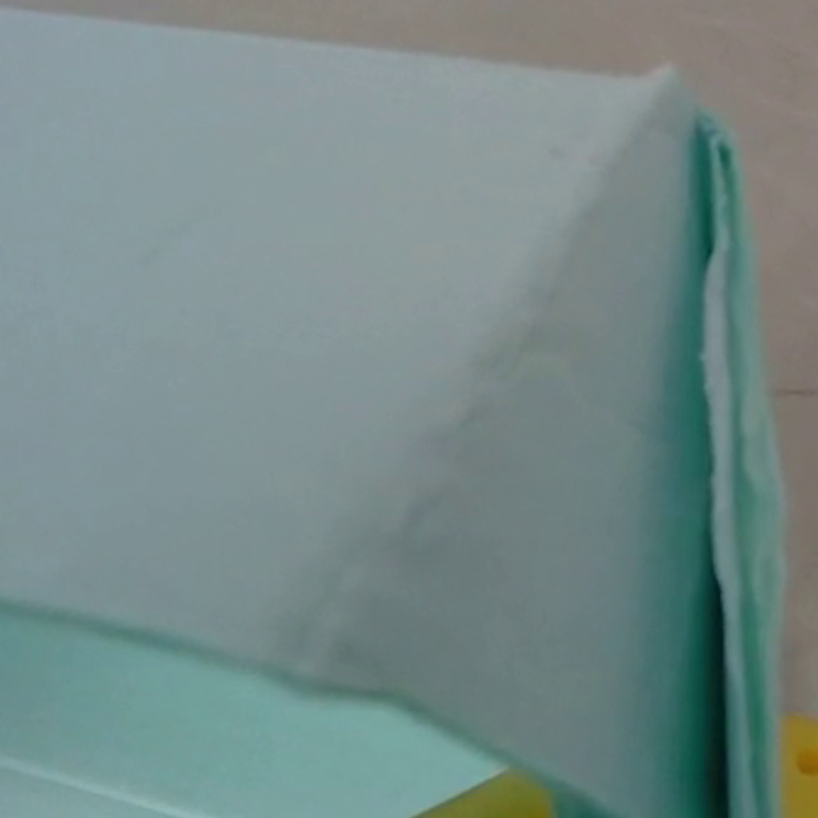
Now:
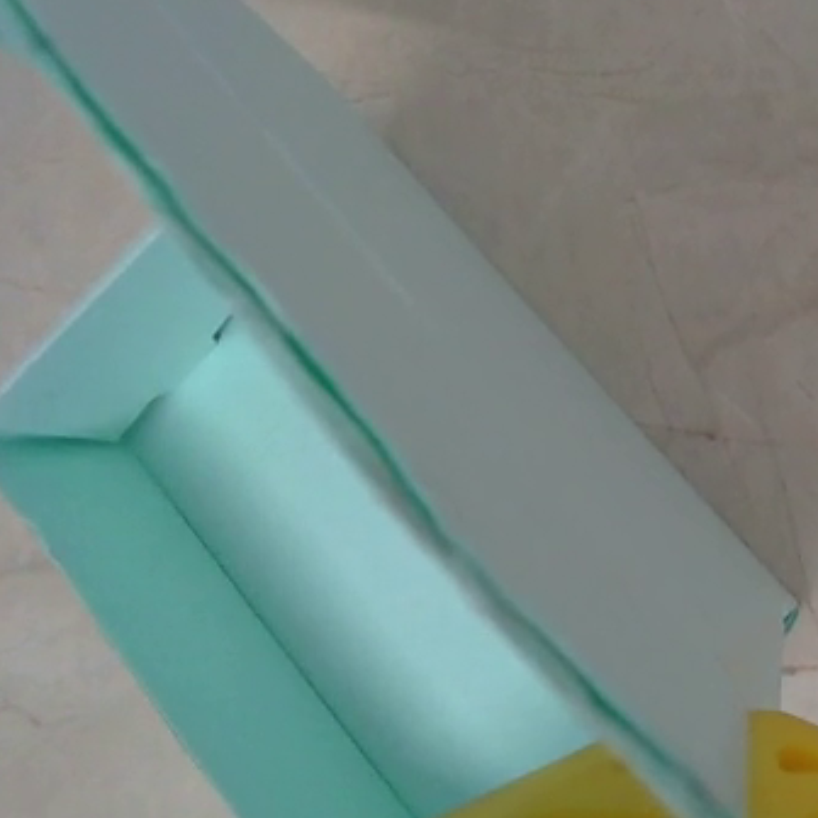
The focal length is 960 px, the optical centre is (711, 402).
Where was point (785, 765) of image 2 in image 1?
on the gripper
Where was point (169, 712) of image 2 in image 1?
out of view
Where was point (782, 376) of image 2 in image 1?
out of view
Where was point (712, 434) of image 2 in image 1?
out of view
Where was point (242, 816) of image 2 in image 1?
out of view
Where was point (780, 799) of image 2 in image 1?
on the gripper
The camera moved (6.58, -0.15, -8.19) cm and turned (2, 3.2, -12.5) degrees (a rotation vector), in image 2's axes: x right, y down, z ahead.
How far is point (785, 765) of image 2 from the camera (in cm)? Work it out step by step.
In image 1: it moves with the camera, so can't triangulate
Depth: about 8.0 cm
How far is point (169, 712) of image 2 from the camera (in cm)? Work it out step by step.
In image 1: out of view, so can't triangulate
Depth: about 19.6 cm
